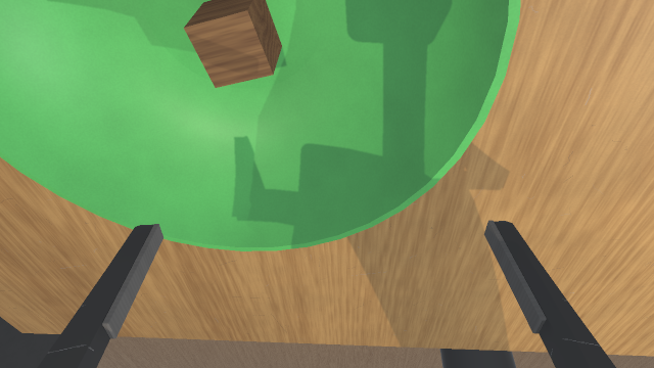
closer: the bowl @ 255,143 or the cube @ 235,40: cube
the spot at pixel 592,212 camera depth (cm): 23.8
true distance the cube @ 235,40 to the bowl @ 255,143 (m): 0.063
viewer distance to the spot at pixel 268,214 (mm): 193
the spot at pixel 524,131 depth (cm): 20.0
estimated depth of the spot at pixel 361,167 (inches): 7.1
